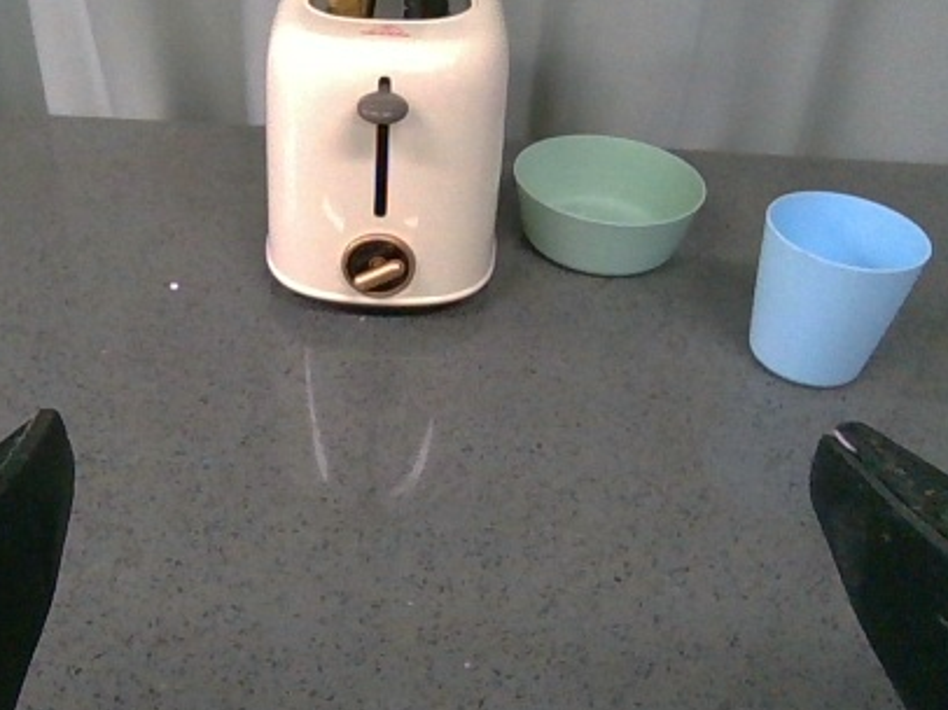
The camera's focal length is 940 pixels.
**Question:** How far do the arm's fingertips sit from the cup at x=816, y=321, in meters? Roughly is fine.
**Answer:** 0.43 m

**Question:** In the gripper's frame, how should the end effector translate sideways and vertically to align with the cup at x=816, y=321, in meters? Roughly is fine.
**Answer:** right by 0.23 m, then down by 0.19 m

